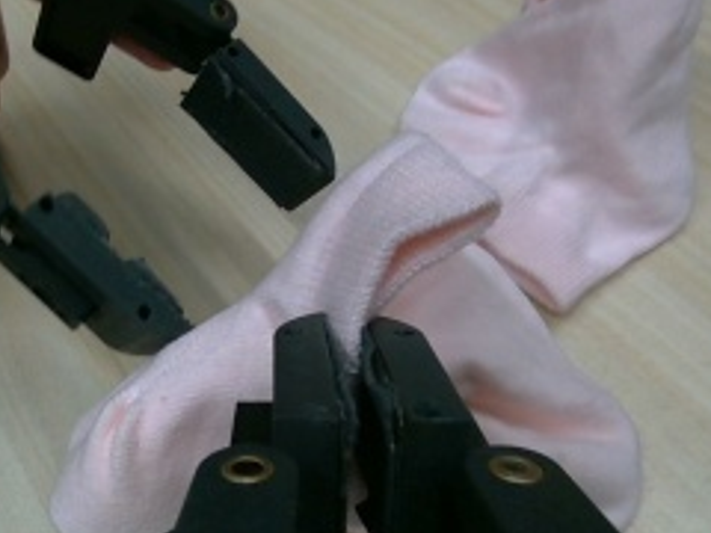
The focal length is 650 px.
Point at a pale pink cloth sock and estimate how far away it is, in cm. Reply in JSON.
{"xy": [555, 105], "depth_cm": 18.2}
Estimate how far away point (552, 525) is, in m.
0.060
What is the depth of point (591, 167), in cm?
17.9
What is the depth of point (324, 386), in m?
0.080
